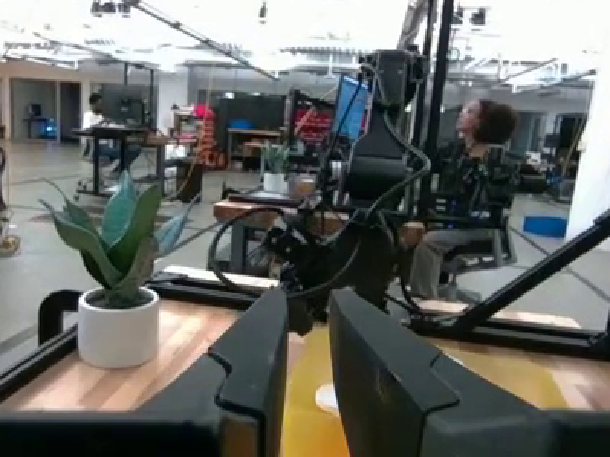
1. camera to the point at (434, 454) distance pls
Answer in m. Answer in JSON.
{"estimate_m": 0.059}
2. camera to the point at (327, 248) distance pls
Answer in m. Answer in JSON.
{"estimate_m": 0.571}
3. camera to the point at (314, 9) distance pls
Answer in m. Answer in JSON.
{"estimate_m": 5.161}
